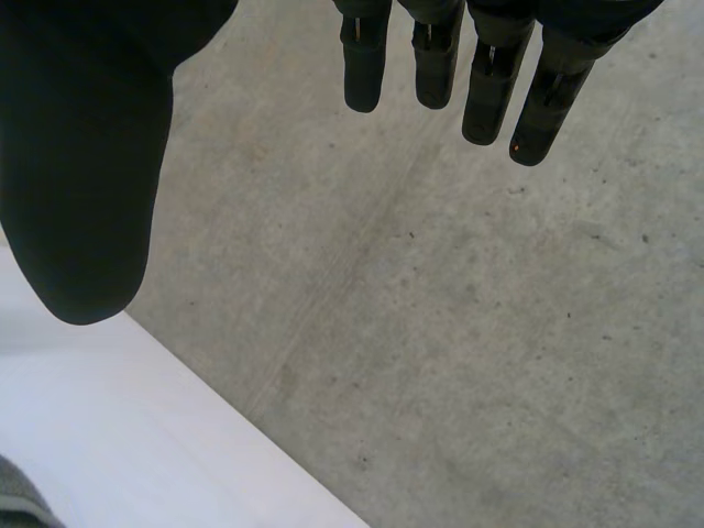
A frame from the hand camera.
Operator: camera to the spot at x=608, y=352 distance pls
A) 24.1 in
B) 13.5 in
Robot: A
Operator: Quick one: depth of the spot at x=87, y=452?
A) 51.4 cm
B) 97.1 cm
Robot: A
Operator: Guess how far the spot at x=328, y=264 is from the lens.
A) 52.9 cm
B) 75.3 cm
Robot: B
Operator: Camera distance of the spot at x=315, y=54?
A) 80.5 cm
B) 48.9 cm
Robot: A
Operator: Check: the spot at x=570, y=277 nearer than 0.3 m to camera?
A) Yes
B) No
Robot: B
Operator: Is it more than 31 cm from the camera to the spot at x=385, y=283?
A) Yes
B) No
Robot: A
